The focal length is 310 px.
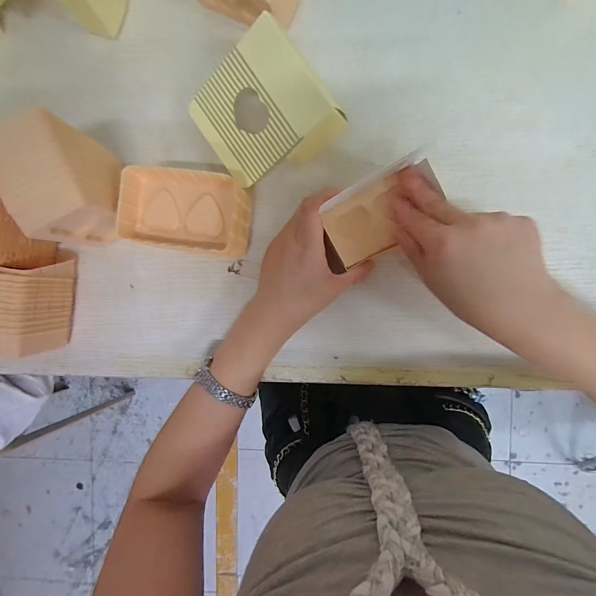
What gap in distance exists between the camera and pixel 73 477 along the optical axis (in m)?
1.14

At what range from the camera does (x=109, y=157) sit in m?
0.30

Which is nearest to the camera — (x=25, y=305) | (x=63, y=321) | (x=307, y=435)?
(x=25, y=305)

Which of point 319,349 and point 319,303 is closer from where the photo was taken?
point 319,303

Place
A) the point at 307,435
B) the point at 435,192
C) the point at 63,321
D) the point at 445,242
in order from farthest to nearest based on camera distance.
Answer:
the point at 307,435
the point at 63,321
the point at 435,192
the point at 445,242

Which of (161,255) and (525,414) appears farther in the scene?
(525,414)

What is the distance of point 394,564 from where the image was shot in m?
0.18

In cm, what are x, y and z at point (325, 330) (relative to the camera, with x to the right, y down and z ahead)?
(2.9, 3.4, 33.2)

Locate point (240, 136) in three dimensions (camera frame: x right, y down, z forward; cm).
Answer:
(-5.3, -14.6, 28.5)

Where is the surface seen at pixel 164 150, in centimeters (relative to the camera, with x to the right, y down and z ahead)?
(-14.0, -15.5, 33.0)

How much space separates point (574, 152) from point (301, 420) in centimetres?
42.1

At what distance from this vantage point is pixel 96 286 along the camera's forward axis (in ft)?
1.13

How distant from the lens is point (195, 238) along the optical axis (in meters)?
0.28

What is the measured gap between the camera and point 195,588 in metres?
0.26

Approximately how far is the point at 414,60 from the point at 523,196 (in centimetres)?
17.3

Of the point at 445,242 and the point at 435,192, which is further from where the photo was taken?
the point at 435,192

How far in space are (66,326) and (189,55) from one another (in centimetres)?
31.2

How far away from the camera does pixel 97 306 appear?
13.59 inches

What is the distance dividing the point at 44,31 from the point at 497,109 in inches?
18.90

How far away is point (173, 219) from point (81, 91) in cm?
19.5

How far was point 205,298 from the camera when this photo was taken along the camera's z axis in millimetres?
335

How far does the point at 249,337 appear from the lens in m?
0.28

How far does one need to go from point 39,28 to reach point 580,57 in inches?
21.69
